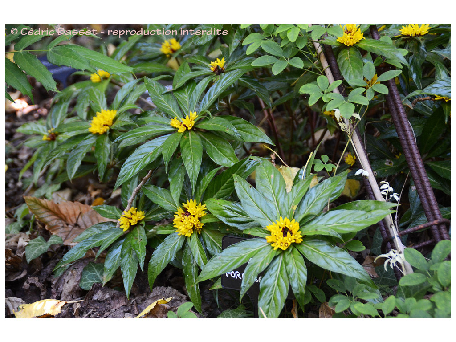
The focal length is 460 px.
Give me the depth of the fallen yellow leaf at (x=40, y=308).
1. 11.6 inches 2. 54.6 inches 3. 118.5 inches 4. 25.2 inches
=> 4
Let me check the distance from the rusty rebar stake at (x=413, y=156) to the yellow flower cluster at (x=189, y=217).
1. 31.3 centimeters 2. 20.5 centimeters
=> 1
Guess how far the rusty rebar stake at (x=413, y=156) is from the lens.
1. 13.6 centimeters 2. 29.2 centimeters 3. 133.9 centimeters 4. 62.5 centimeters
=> 4
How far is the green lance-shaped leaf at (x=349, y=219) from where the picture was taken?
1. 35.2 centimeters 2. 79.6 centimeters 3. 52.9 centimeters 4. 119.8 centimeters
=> 3
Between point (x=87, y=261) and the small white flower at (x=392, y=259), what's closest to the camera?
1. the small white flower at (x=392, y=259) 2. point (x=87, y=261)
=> 1
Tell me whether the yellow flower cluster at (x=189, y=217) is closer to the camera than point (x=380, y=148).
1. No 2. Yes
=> 2
